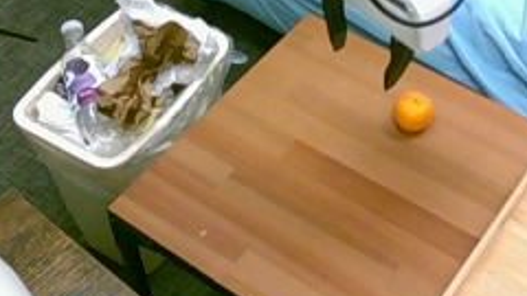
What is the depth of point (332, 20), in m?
1.02
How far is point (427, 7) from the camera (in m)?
0.86
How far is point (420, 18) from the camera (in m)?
0.86
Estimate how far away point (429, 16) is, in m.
0.86
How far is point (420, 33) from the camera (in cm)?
87.8
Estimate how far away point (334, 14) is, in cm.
101.1
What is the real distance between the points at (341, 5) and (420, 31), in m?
0.15
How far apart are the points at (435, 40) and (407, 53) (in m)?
0.07
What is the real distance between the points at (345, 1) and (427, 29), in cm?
15.4
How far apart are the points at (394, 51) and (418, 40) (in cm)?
6.4
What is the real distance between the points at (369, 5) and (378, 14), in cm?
1.4
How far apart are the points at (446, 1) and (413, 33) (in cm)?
4.8
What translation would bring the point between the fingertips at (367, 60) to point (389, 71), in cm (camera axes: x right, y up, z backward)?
2.0, -1.3, 4.9
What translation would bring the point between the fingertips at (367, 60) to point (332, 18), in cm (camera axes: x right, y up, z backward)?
-4.1, 4.8, 0.7
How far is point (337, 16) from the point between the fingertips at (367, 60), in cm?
6.4
